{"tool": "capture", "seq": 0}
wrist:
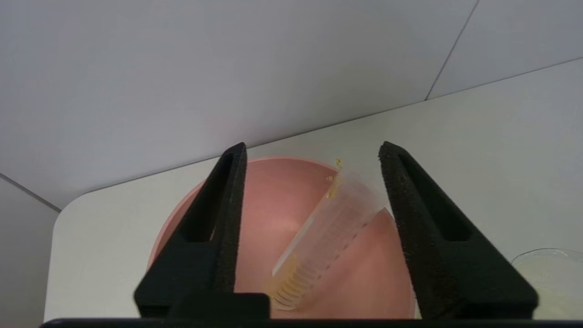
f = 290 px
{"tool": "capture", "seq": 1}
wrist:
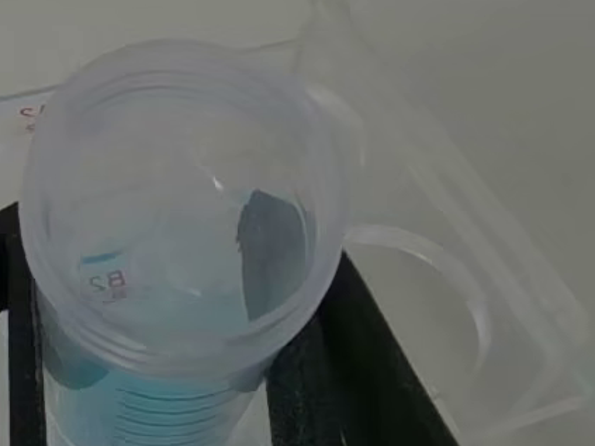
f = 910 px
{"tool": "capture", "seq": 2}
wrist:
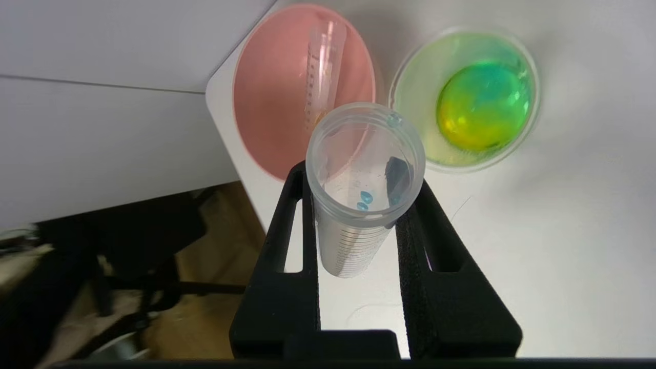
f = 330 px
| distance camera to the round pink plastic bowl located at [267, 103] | 0.334 metres |
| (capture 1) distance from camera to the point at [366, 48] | 0.297 metres |
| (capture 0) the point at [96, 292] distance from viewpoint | 0.229 metres |
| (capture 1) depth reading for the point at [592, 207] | 0.272 metres |
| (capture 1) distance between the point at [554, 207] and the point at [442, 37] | 0.071 metres |
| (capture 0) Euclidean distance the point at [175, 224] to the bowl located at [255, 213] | 0.065 metres |
